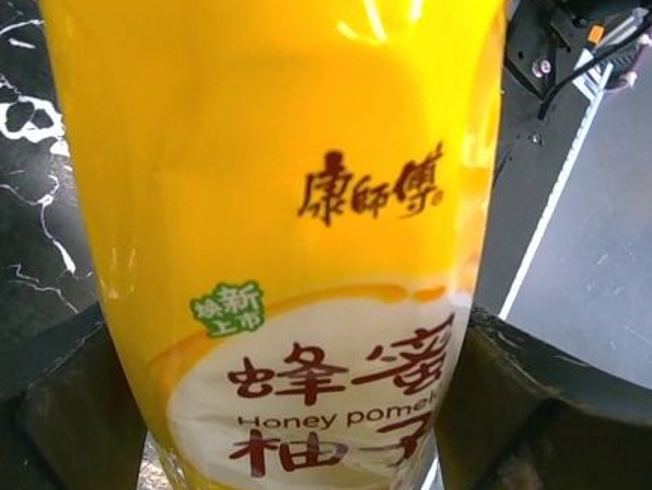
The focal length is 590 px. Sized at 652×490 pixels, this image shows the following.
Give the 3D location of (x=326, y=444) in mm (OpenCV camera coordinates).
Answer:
(0, 31, 95)

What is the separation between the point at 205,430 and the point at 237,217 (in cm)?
4.0

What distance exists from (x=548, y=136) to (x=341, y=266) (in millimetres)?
445

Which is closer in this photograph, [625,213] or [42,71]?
[42,71]

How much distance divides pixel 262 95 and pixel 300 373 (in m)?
0.040

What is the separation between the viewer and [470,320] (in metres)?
0.112

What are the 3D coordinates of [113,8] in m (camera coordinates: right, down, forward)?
(-0.021, -0.024, 0.057)

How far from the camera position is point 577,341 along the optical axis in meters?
0.507

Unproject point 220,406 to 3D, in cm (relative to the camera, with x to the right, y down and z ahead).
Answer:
(-1.6, 2.4, 8.7)

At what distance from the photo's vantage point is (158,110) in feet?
0.202

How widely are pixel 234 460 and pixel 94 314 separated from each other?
4.0 centimetres

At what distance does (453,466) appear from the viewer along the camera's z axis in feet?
0.389

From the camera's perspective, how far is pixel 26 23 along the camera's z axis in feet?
0.908

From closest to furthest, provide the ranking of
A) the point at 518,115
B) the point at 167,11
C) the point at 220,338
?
the point at 167,11 < the point at 220,338 < the point at 518,115

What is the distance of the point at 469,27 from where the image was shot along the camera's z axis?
6.3cm

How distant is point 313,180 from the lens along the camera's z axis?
0.213ft

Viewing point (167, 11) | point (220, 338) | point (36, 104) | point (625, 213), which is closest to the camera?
point (167, 11)

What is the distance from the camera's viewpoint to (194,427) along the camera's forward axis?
0.296 feet

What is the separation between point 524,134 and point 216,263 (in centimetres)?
42.9

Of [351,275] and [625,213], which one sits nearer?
[351,275]

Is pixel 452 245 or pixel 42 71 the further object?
pixel 42 71

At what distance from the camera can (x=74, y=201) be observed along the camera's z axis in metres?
0.295

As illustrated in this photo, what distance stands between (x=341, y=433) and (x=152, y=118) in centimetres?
5.7
